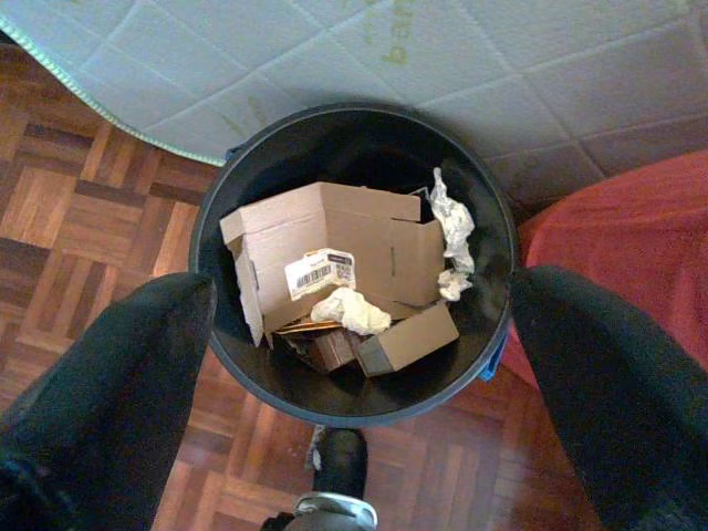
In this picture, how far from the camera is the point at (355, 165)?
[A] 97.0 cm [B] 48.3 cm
B
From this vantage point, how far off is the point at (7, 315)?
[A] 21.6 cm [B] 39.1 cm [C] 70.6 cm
C
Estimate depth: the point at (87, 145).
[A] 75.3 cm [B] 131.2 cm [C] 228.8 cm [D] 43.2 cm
A
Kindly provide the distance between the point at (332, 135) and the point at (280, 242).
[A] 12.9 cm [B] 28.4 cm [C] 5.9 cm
A
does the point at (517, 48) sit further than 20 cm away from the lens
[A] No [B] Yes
B
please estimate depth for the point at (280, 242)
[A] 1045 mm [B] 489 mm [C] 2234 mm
B
